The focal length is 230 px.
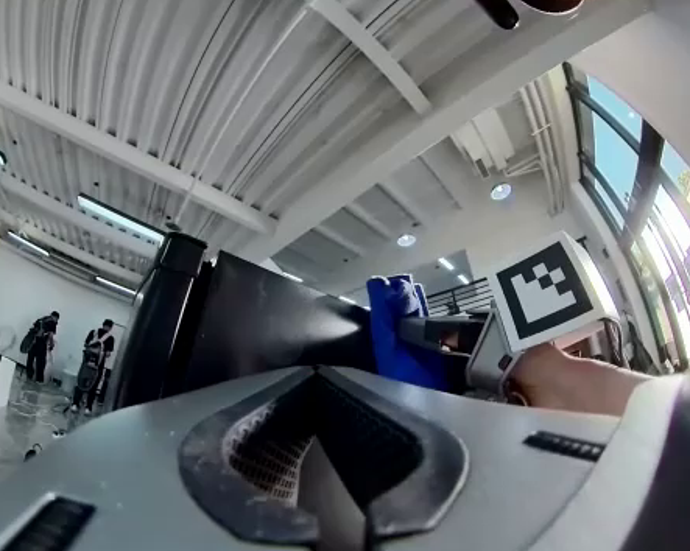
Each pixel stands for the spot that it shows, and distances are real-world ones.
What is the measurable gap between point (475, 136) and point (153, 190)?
5508 mm

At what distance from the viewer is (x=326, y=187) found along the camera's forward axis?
6.737 ft

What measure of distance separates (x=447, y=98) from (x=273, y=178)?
163.3 centimetres

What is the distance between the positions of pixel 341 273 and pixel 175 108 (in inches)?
239.26

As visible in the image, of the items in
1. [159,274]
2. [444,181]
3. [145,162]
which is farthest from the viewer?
[444,181]

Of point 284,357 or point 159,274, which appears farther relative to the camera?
point 284,357

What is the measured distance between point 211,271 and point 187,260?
0.018 m

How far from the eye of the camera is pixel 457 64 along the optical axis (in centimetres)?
122.3

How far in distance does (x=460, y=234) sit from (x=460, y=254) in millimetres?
526

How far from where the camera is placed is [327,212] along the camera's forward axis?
85.12 inches

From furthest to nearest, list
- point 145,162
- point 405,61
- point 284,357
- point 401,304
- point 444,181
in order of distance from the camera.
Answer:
point 444,181 > point 145,162 > point 405,61 > point 401,304 > point 284,357

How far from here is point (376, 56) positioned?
104.9 centimetres

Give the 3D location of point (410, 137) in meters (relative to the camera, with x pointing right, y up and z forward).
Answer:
(0.482, 0.954, 1.486)

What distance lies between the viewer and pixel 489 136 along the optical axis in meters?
4.004

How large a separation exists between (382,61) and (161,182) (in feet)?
7.168

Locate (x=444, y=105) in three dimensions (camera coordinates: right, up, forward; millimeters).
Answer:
(696, 1106, 1299)

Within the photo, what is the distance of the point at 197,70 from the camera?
1100 millimetres

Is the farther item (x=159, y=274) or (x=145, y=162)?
(x=145, y=162)

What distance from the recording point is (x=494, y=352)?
15.3 centimetres

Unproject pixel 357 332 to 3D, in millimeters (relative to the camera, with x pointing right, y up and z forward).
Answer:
(13, -59, 245)

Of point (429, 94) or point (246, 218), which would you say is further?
point (246, 218)

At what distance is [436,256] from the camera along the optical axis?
6105 mm

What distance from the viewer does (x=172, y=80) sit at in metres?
1.110
